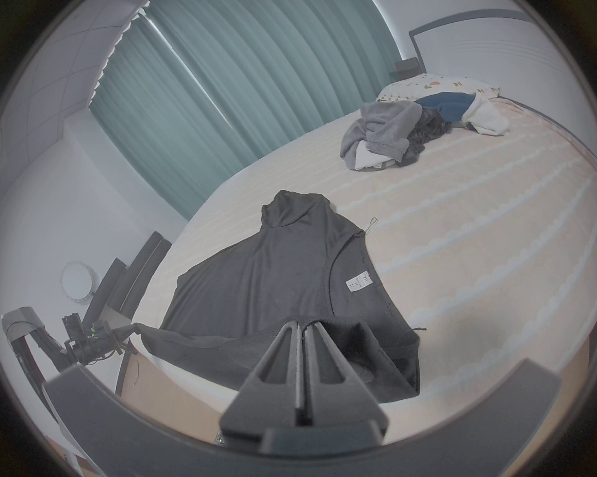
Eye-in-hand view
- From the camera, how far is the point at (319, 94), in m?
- 1.107 m
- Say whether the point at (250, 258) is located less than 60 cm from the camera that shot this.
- Yes
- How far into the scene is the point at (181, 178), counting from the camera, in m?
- 1.782 m
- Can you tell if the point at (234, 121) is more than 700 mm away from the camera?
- Yes
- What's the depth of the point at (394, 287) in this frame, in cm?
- 17.7 cm
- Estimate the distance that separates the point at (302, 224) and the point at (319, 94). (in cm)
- 145.3 cm
